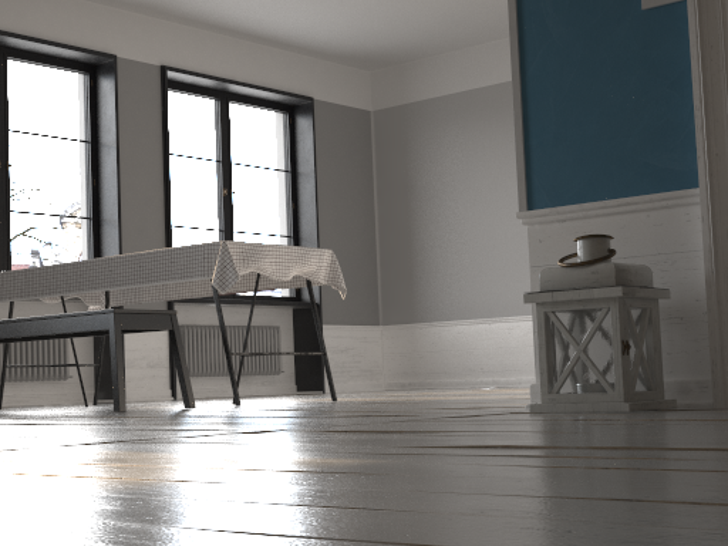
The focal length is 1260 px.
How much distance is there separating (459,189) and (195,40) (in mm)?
2739

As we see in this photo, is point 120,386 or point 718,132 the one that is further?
point 120,386

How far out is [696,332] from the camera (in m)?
3.55

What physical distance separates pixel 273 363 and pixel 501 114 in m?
2.91

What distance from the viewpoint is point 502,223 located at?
11007 millimetres

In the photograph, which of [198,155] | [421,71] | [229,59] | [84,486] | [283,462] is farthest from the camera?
[198,155]

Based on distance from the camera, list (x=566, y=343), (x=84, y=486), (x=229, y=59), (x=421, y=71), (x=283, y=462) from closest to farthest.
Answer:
(x=84, y=486) < (x=283, y=462) < (x=566, y=343) < (x=229, y=59) < (x=421, y=71)

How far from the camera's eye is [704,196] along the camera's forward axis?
138 inches

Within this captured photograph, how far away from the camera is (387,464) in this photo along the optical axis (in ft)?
5.13

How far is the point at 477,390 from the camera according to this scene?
9394 mm

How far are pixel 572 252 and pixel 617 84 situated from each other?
1.64ft

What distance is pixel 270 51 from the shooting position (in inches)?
428

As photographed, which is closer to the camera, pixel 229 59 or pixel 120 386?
pixel 120 386

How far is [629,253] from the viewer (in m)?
3.68

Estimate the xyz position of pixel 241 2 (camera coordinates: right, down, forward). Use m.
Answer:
(-0.94, -2.06, 9.54)

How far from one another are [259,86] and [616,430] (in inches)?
340

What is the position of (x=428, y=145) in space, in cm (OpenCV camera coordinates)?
(58, -115, 1151)

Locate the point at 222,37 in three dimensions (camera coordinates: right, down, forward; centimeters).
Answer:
(-117, -196, 1040)

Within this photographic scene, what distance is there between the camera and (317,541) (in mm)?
845

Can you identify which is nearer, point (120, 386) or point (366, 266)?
point (120, 386)

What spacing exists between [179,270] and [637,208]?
9.66ft

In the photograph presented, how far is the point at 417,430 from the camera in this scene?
2.59 metres

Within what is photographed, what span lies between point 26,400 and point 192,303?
5.42ft
